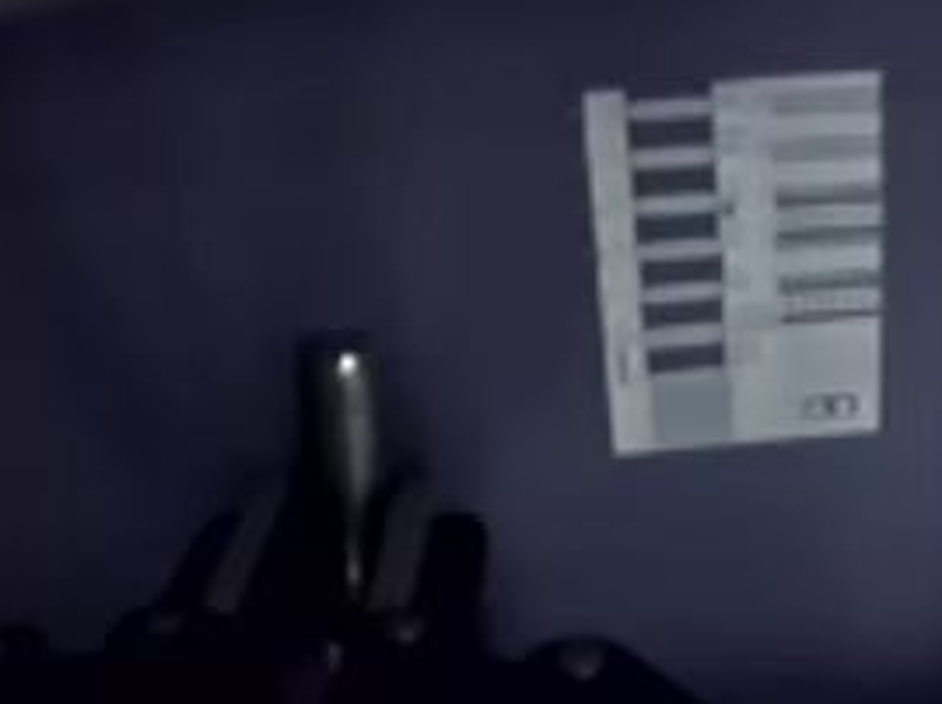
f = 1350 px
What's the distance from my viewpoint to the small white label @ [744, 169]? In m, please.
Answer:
~0.161 meters
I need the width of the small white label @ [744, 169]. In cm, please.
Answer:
~3.6 centimeters
